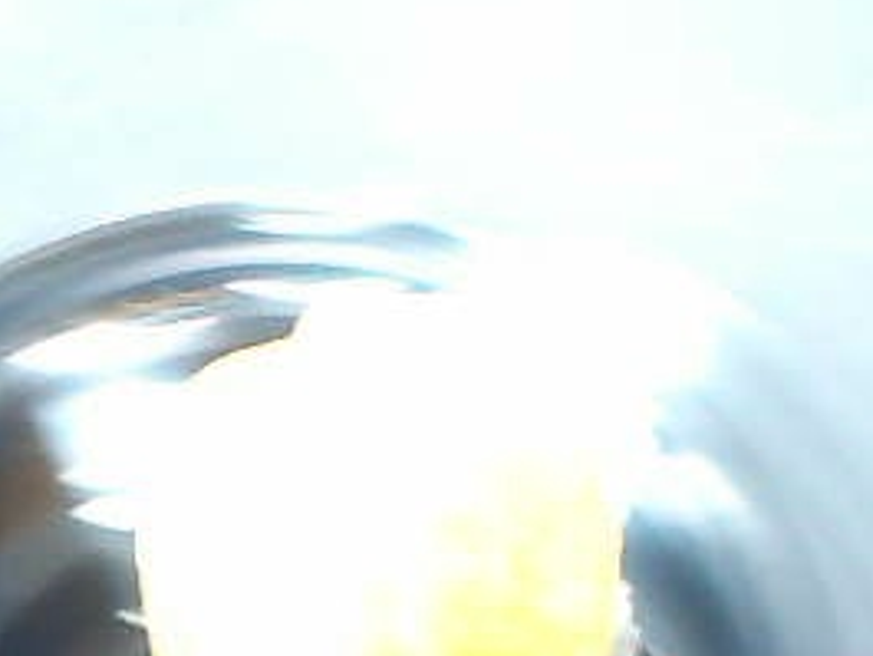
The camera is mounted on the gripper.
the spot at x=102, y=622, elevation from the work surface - 8.0 cm
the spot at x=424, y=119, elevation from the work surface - 0.0 cm
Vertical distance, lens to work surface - 38.3 cm
